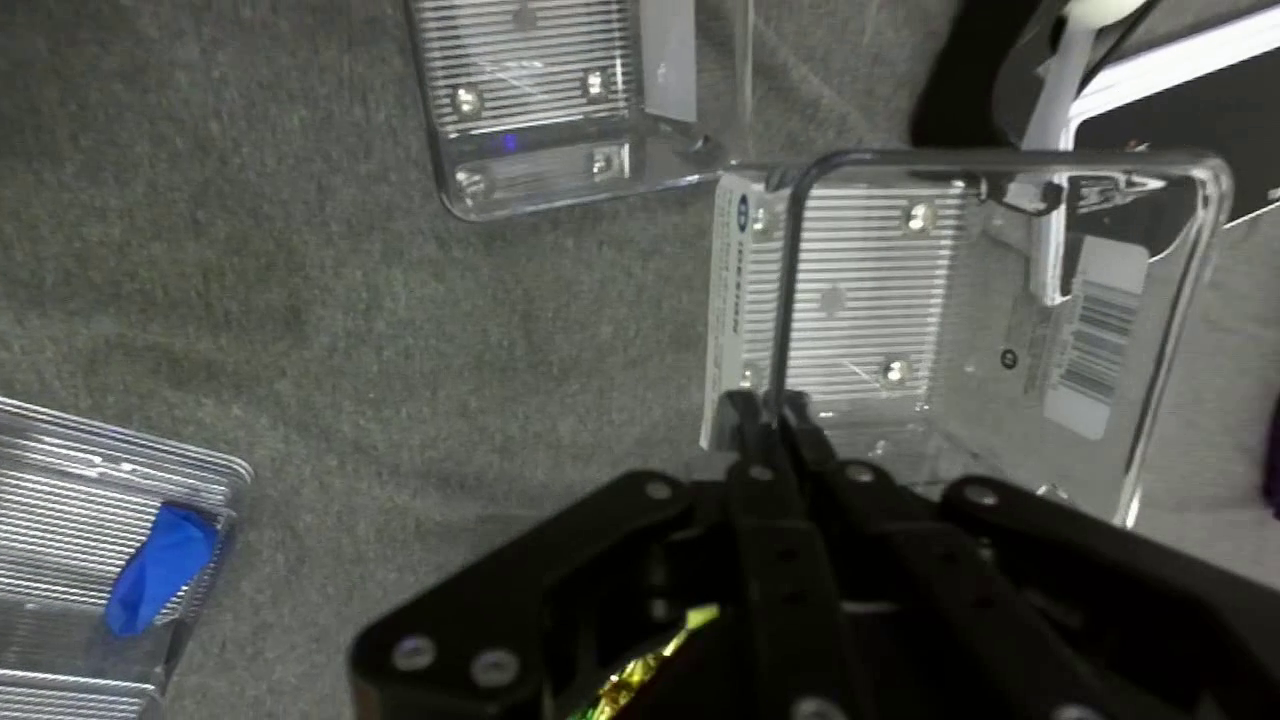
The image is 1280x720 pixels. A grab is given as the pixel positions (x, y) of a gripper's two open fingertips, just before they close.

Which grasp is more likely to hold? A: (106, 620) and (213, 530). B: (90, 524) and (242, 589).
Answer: B

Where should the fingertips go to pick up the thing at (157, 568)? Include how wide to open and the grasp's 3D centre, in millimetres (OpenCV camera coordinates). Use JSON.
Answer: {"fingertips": [[93, 555], [223, 592]], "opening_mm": 51, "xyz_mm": [-198, 87, 304]}

